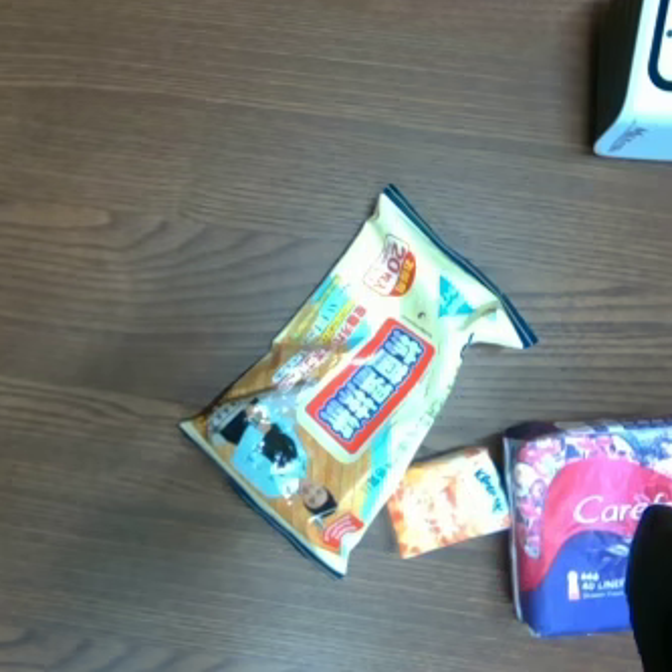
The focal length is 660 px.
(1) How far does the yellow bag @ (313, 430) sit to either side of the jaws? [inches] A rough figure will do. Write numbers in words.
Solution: Right by one inch.
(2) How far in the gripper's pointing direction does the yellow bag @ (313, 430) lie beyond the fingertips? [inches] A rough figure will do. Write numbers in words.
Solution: Ten inches.
